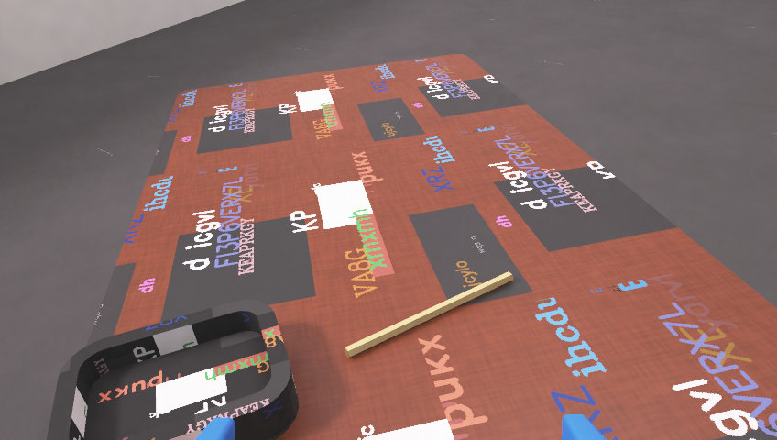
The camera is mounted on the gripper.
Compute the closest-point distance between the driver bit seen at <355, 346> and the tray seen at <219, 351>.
2.2 cm
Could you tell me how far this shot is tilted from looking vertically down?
58 degrees
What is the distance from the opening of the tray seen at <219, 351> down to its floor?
1.1 cm
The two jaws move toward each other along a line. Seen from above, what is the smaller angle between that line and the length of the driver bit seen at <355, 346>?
30 degrees
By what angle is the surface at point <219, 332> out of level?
89 degrees
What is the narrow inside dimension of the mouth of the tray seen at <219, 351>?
4.5 cm
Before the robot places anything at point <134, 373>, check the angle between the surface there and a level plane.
0 degrees
